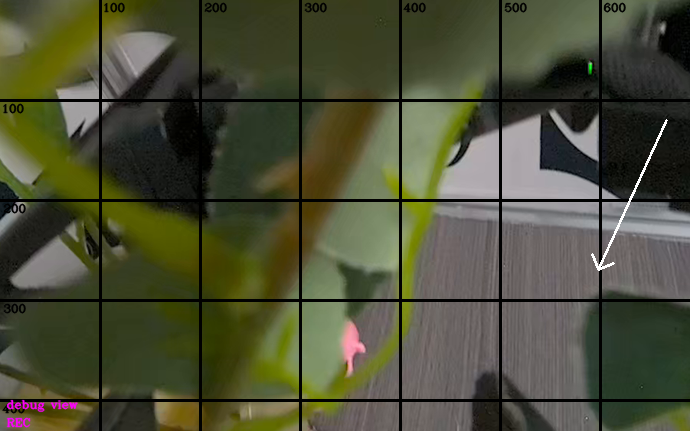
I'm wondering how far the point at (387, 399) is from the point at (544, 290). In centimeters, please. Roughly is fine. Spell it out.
Sixteen centimetres
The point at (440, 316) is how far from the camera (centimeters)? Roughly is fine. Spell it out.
Forty-nine centimetres
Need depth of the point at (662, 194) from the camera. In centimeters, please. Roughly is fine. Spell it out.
Fourteen centimetres
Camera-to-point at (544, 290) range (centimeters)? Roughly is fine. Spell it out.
Forty-eight centimetres
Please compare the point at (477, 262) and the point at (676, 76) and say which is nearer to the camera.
The point at (676, 76)
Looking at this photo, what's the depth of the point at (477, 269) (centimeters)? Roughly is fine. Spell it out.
Fifty-one centimetres
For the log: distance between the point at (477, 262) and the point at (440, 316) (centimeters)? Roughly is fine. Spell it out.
Six centimetres
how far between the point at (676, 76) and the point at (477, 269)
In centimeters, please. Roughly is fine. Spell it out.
Thirty-nine centimetres
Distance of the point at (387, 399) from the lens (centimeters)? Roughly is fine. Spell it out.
Forty-six centimetres
